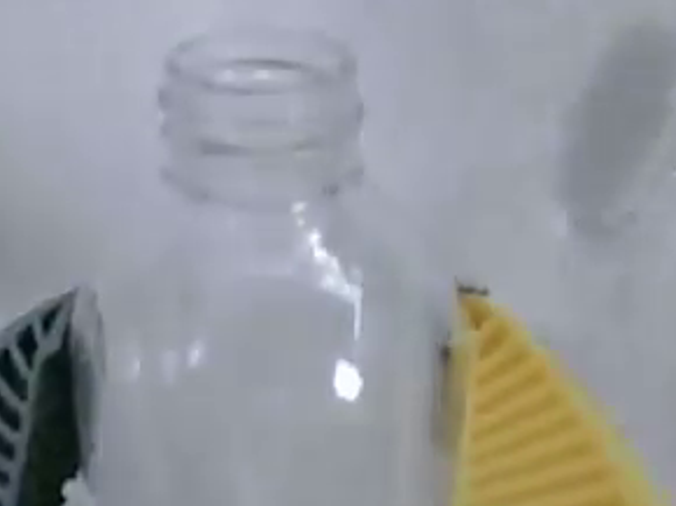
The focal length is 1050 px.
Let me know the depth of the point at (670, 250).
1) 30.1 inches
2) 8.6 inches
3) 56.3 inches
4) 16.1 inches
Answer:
2) 8.6 inches
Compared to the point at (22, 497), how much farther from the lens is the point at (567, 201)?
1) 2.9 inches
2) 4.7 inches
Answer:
2) 4.7 inches
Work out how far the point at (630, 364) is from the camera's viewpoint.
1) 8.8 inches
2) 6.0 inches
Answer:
1) 8.8 inches
